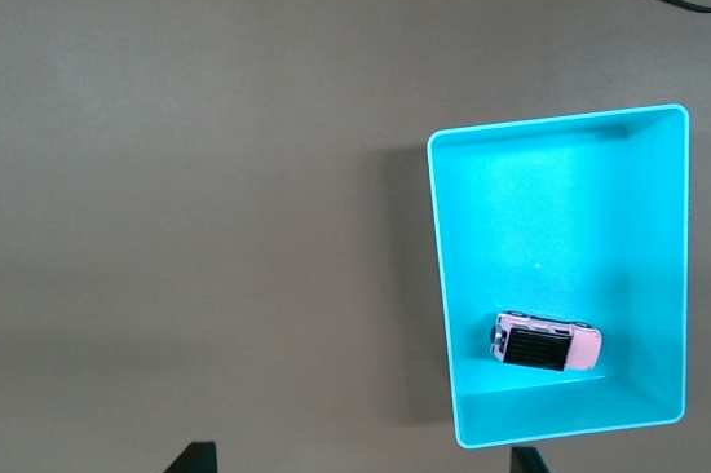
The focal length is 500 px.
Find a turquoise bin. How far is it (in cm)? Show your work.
Location: (560, 213)
Edges: (441, 289), (686, 265)
Size in pixels = √((686 - 441)² + (289 - 265)²) = 246 px
Physical size ≈ 25.3 cm
Depth = focal length × physical size / size in pixels = 500 × 25.3 / 246 = 51.4 cm
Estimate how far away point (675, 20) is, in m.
0.532
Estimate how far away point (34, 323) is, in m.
0.577
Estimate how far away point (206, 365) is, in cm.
59.5
